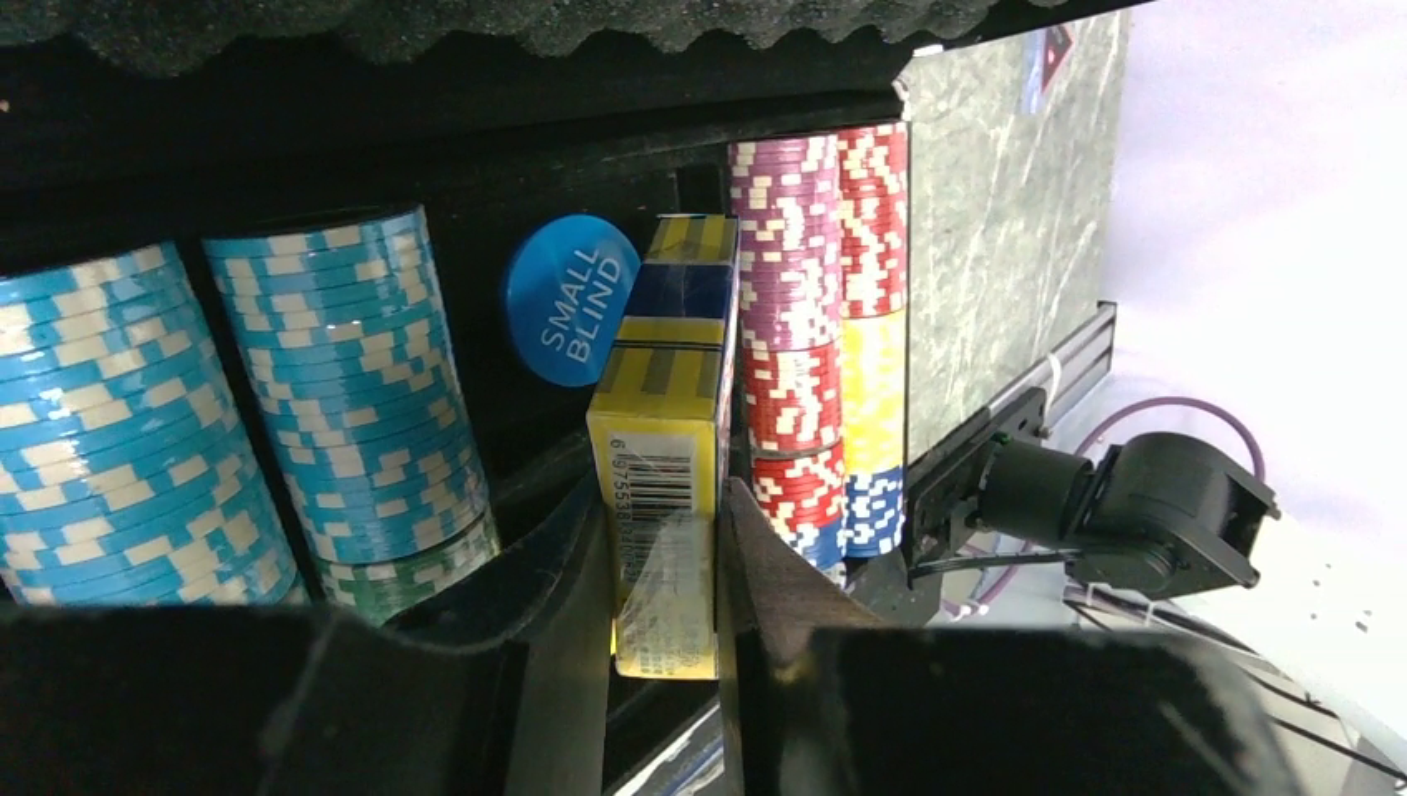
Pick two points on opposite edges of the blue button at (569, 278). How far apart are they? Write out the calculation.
Real span ≈ 4.8 cm
Edge pixels: (536, 374), (592, 216)
Span in the image = √((592 − 536)² + (374 − 216)²) = 168 px
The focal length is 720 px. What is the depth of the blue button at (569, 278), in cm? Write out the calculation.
Distance from the camera = focal length × real span / span in the image = 720 × 4.8 / 168 = 20.6 cm
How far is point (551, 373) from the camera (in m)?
0.20
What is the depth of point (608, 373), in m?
0.12
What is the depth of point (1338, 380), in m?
0.56
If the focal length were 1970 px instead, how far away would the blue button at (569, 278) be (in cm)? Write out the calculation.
Distance from the camera = focal length × real span / span in the image = 1970 × 4.8 / 168 = 56.3 cm
